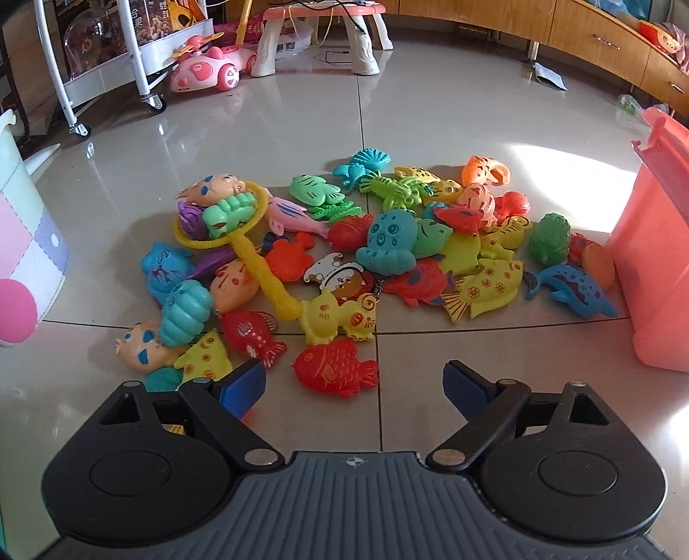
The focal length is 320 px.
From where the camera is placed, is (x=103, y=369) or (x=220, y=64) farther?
(x=220, y=64)

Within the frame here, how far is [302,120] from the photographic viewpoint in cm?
39.9

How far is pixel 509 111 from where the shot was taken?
1.520ft

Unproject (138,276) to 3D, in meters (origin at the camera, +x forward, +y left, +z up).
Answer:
(0.238, 0.190, 0.009)

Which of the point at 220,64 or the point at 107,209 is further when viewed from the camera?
the point at 220,64

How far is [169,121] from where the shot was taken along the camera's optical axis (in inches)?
17.34

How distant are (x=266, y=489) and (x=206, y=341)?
155 mm

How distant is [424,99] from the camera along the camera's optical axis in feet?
1.508

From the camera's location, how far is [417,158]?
338mm

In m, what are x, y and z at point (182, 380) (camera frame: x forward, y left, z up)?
(0.167, 0.102, -0.056)

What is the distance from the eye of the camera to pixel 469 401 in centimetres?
11.2

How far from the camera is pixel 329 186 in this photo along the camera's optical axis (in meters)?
0.282

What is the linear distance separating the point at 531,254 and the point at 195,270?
274 millimetres

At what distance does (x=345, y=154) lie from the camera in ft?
1.116

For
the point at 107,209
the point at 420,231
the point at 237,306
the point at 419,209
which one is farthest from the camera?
the point at 107,209

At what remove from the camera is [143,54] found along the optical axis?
37.6cm

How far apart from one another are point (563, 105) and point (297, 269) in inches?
30.23

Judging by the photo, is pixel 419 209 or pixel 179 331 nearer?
pixel 179 331

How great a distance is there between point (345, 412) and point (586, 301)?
0.638 ft

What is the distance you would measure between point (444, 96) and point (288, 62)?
399mm

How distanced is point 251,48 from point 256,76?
0.106 m

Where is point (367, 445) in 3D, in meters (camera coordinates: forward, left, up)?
(0.165, -0.008, -0.089)

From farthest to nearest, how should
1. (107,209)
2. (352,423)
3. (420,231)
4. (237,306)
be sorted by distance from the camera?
(107,209) → (420,231) → (237,306) → (352,423)
